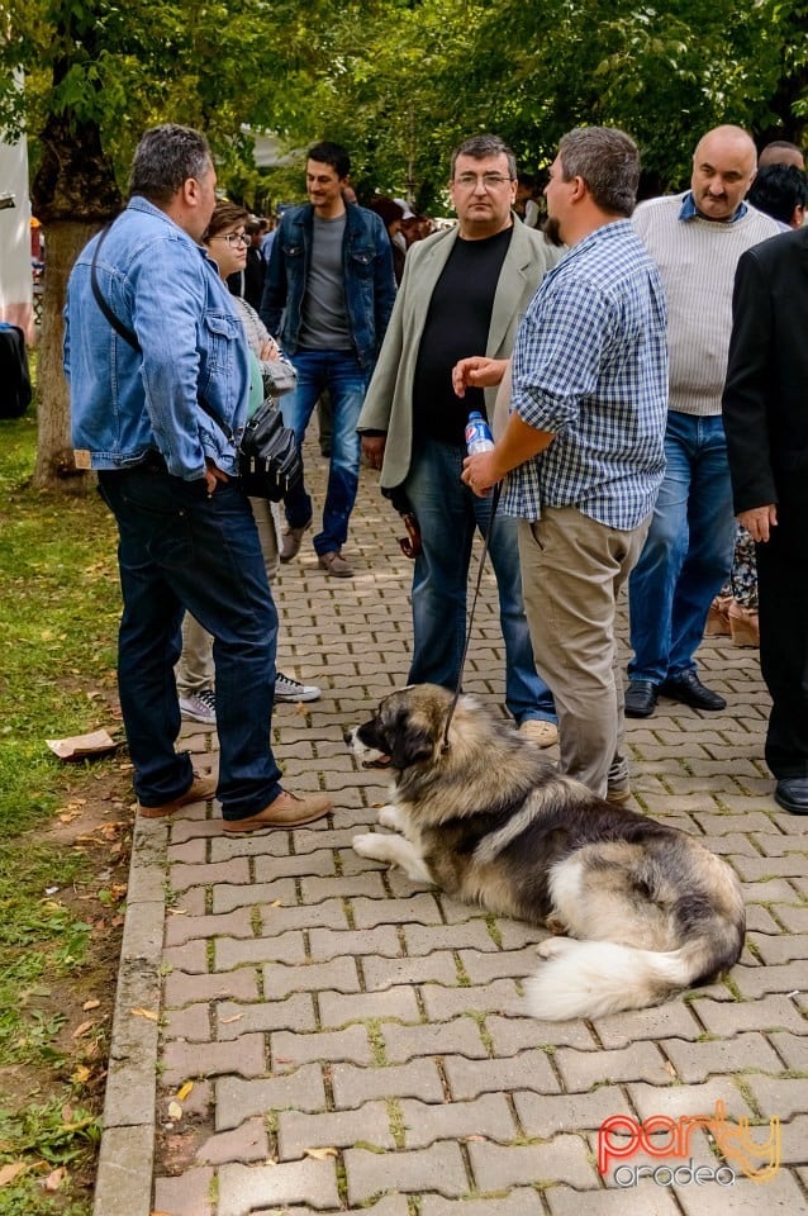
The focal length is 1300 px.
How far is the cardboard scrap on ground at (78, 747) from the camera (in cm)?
565.8
